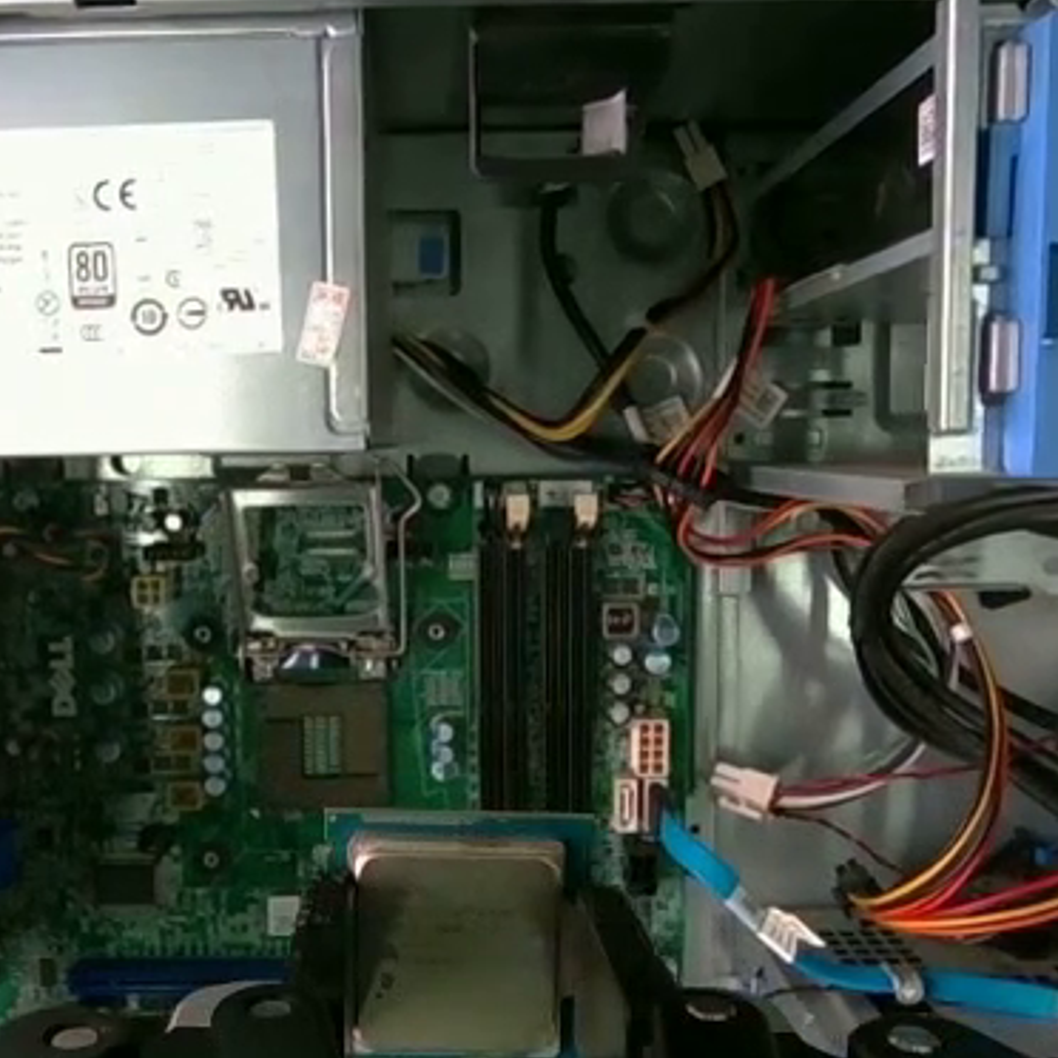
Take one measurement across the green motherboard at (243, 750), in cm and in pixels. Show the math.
Actual size ≈ 22.3 cm
Edges: (0, 760), (690, 734)
Size in the image = √((690 − 0)² + (760 − 734)²) = 690 px
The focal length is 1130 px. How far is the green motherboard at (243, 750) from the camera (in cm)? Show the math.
Depth = focal length × actual size / size in the image = 1130 × 22.3 / 690 = 36.5 cm
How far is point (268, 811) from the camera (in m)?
0.366
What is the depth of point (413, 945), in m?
0.157
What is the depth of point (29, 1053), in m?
0.098
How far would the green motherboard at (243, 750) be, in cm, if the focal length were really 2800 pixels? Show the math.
Depth = focal length × actual size / size in the image = 2800 × 22.3 / 690 = 90.5 cm
